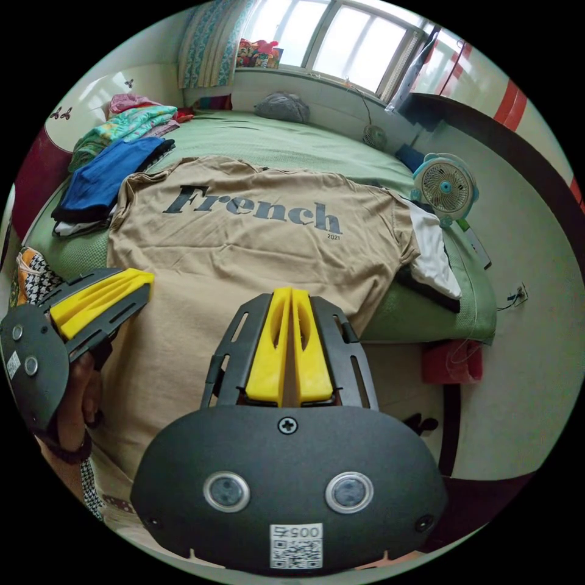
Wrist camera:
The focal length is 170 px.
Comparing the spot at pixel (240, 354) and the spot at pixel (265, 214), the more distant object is the spot at pixel (265, 214).
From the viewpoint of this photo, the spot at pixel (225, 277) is 0.236 metres away.
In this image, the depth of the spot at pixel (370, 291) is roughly 0.277 metres.
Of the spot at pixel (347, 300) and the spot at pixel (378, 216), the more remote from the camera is the spot at pixel (378, 216).
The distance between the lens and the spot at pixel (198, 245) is 0.247 metres.
